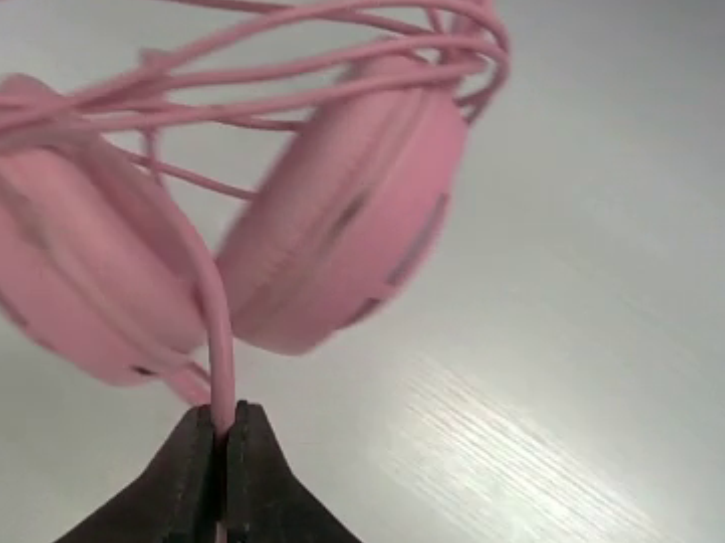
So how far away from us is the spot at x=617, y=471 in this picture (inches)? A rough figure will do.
~19 in.

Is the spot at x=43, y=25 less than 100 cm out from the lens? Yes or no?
Yes.

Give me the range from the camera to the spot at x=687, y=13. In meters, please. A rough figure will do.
~0.60 m.

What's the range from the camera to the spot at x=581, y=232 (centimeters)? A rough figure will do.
~53 cm.

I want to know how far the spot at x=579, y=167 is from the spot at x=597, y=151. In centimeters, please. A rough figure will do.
~2 cm.

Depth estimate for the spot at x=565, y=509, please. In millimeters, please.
~460 mm.

